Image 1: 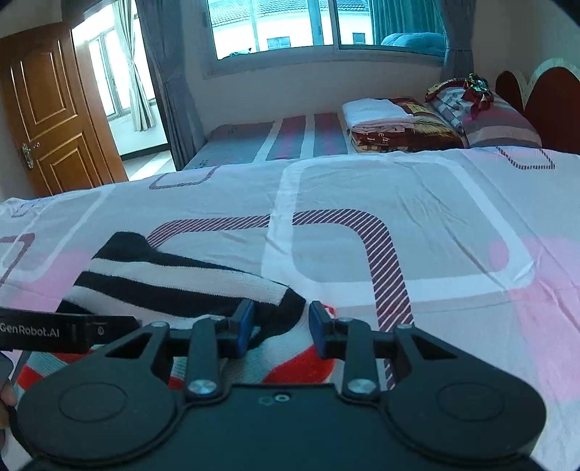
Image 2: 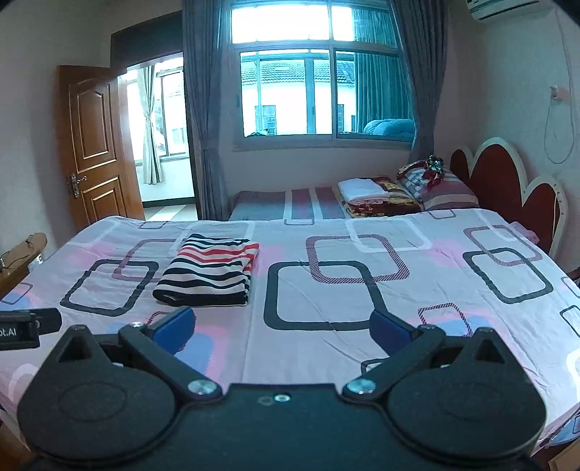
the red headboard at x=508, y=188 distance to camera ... 1398 mm
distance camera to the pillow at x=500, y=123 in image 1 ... 812 mm
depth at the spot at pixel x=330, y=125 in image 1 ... 1398 mm
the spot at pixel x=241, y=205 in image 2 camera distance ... 2026 mm
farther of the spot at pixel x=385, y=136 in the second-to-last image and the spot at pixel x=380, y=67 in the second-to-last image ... the spot at pixel x=380, y=67 in the second-to-last image
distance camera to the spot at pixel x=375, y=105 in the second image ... 3185 mm
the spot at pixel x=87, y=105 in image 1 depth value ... 1560 mm
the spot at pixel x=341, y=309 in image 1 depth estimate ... 181 mm
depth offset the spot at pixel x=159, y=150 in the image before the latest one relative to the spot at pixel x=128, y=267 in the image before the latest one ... 2850 mm
